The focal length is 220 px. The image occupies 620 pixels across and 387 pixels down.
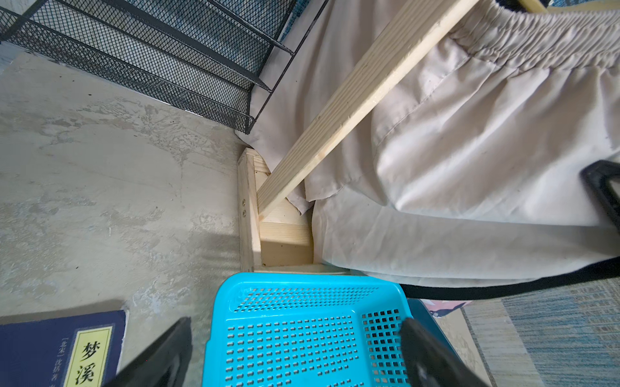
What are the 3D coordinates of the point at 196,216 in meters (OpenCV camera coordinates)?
(-0.173, 0.044, 0.362)

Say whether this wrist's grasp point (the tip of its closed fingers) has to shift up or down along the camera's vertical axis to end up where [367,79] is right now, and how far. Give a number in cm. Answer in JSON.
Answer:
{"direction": "up", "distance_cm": 14.5}

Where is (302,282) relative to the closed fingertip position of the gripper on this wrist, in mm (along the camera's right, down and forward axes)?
(3, 72, 202)

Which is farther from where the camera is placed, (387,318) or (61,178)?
(387,318)

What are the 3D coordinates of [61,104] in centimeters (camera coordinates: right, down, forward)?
(-36.5, -12.0, 33.1)

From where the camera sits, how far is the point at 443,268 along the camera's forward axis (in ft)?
0.925

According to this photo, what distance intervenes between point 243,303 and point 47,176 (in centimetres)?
30.2

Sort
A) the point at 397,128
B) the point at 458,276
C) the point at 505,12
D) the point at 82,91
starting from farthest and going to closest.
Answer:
the point at 82,91, the point at 458,276, the point at 397,128, the point at 505,12

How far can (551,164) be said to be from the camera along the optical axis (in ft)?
0.605

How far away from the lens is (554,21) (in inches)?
6.30

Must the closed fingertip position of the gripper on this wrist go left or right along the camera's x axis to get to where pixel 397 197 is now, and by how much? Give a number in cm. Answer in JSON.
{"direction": "right", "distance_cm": 11.4}

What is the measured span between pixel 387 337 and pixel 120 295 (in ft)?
1.386

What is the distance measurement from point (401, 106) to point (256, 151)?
289 mm

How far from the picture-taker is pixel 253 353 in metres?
0.315

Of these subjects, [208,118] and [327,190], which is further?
[208,118]

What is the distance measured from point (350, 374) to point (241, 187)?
376 mm

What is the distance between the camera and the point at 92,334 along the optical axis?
0.780 feet

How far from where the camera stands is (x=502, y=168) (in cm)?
20.7

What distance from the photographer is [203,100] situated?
46.6 centimetres

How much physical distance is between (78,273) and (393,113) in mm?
403

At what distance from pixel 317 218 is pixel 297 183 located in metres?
0.138

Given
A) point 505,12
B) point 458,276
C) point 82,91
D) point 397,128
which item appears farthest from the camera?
point 82,91

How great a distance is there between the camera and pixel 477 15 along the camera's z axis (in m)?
0.170

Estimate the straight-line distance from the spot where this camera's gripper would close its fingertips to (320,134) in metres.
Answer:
0.189

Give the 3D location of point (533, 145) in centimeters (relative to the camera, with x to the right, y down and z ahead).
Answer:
(20.8, -3.6, 19.3)

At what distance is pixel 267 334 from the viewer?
0.340 meters

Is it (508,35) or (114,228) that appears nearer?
(508,35)
